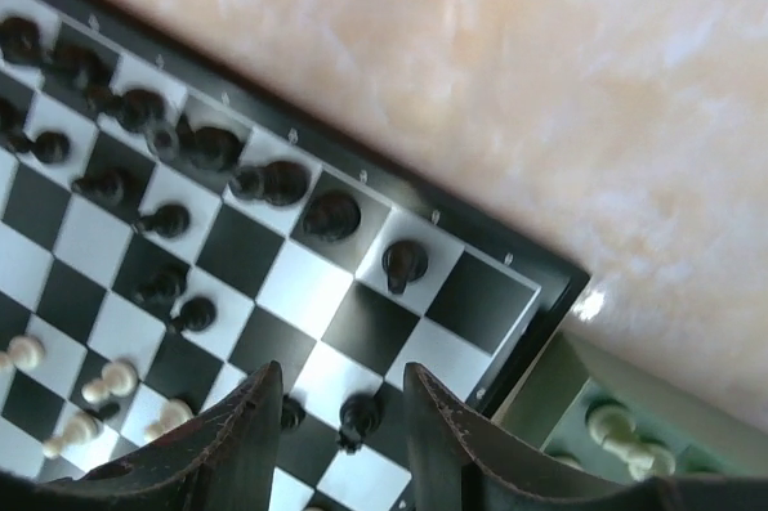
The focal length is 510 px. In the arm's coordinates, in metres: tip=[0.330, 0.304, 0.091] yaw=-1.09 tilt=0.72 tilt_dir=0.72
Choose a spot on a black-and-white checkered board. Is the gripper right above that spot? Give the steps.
Black-and-white checkered board: pixel (41, 263)
Spot straight below the gripper: (374, 329)
Gap right in the picture ≈ -0.156 m
Gap up in the picture ≈ 0.024 m
Picture right, in the arm's axes = (cos(yaw), sin(yaw)) = (cos(-1.09), sin(-1.09)) = (0.462, -0.887)
Picture up, in the arm's axes = (-sin(yaw), cos(yaw)) = (0.887, 0.462)
Move = gap right · picture right + gap up · picture up = -0.156 · (0.462, -0.887) + 0.024 · (0.887, 0.462) = (-0.051, 0.149) m
Goal = tip + move = (0.330, 0.304) + (-0.051, 0.149) = (0.279, 0.453) m
Length of the move = √((-0.051)² + 0.149²) = 0.157 m
Lined up (within 0.02 m)? 0.157 ≥ 0.02, so no
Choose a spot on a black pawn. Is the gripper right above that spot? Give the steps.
Black pawn: pixel (168, 223)
Spot straight below the gripper: (374, 329)
Gap right in the picture ≈ -0.083 m
Gap up in the picture ≈ 0.042 m
Picture right, in the arm's axes = (cos(yaw), sin(yaw)) = (cos(-1.09), sin(-1.09)) = (0.462, -0.887)
Picture up, in the arm's axes = (-sin(yaw), cos(yaw)) = (0.887, 0.462)
Move = gap right · picture right + gap up · picture up = -0.083 · (0.462, -0.887) + 0.042 · (0.887, 0.462) = (-0.001, 0.093) m
Goal = tip + move = (0.330, 0.304) + (-0.001, 0.093) = (0.329, 0.397) m
Length of the move = √((-0.001)² + 0.093²) = 0.093 m
Lined up (within 0.02 m)? 0.093 ≥ 0.02, so no
